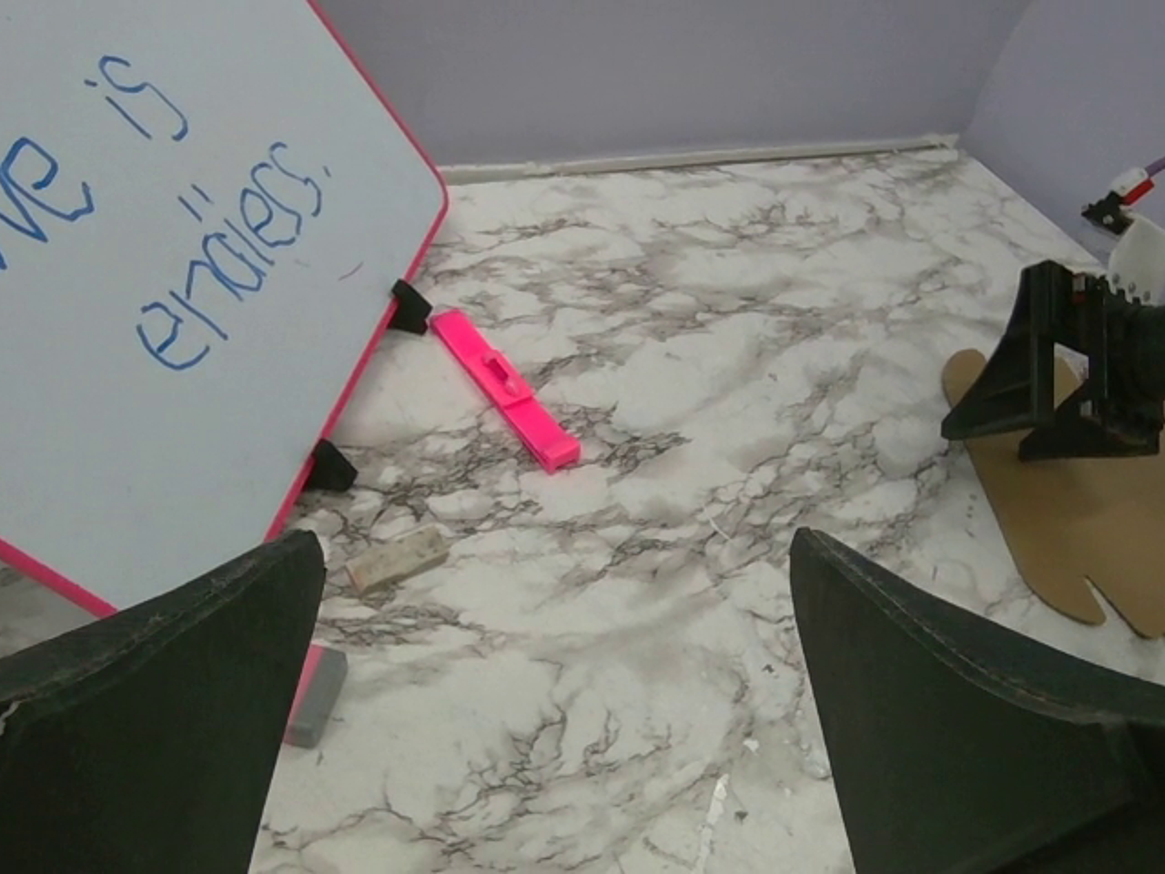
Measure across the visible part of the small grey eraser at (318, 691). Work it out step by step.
Physical size ≈ 4.6 cm
Endpoints: (303, 747), (331, 649)
Apparent size = √((331 − 303)² + (747 − 649)²) = 102 px
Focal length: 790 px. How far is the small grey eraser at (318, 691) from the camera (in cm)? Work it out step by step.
Distance from the camera = focal length × physical size / apparent size = 790 × 4.6 / 102 = 35.6 cm
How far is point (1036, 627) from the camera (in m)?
0.493
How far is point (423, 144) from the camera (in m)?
0.701
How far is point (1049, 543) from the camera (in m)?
0.540
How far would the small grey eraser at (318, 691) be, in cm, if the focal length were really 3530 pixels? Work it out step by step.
Distance from the camera = focal length × physical size / apparent size = 3530 × 4.6 / 102 = 159.2 cm
